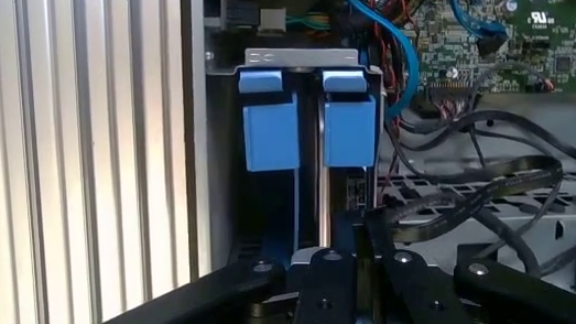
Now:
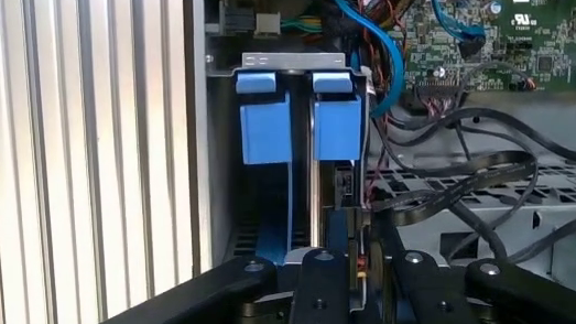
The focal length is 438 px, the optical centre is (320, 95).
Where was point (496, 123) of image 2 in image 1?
[511, 127]
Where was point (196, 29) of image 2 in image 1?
[195, 22]
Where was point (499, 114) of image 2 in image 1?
[515, 116]
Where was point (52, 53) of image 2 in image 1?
[45, 53]
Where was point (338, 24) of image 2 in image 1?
[347, 22]
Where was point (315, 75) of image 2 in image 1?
[325, 73]
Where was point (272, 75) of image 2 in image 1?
[278, 73]
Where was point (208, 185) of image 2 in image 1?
[208, 194]
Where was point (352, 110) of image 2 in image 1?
[366, 111]
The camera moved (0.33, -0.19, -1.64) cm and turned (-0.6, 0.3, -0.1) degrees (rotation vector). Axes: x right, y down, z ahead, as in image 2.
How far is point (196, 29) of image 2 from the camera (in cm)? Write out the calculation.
Match in image 1: (195, 22)
Lens distortion: small
Without the rotation = (195, 22) rotated by (0.6, -0.3, 0.1) degrees = (192, 17)
Disparity in y = 17 - 29 = -12 px
Pixels from centre = 17 - 95 = -78 px
Depth = (focal length * move down - pixels from centre * move ahead) / disparity = (438 * (-0.19) - (-78) * (-1.64)) / (-12) = (-83.22 - 127.92) / (-12) = -211.14 / (-12) = 17.6 cm
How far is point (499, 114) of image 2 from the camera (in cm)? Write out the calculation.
Match in image 1: (515, 116)
Lens distortion: small
Without the rotation = (515, 116) rotated by (0.6, -0.3, 0.1) degrees = (512, 112)
Disparity in x = 512 - 499 = 13 px
Pixels from centre = 512 - 320 = 192 px
Depth = (focal length * move right - pixels from centre * move ahead) / disparity = (438 * 0.33 - 192 * (-1.64)) / 13 = (144.54 - (-314.88)) / 13 = 459.42 / 13 = 35.3 cm
